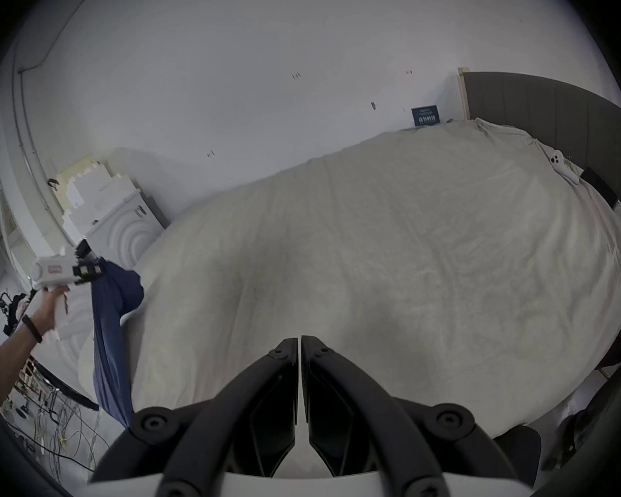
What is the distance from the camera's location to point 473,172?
42.9 centimetres

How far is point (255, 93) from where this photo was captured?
2.872ft

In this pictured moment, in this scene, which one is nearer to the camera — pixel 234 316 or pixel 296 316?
pixel 296 316

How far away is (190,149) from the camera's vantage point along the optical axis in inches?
41.04

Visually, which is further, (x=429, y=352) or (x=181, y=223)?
(x=181, y=223)

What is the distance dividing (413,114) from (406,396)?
50.94 inches

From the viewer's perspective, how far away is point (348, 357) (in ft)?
0.789

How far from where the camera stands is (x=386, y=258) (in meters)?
0.342

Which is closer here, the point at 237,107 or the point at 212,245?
the point at 212,245

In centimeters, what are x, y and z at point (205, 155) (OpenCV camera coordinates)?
(-64.7, -58.0, 107.5)

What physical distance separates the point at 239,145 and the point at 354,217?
3.099 ft

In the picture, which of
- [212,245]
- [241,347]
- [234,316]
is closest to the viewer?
[241,347]

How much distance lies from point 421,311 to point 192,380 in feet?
1.273

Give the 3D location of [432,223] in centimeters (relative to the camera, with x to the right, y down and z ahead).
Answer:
(24.2, -4.9, 36.1)

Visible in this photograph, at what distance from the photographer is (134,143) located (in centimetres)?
95.4

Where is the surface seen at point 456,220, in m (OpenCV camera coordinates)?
(0.293, -0.057, 0.343)

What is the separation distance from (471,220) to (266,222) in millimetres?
528

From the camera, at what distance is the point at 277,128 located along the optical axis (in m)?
1.005

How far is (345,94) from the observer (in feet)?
2.907

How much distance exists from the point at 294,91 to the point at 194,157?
72.7 cm

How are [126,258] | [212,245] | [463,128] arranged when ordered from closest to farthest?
[212,245] < [463,128] < [126,258]

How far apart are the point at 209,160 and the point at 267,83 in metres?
0.580

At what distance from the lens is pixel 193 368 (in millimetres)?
289
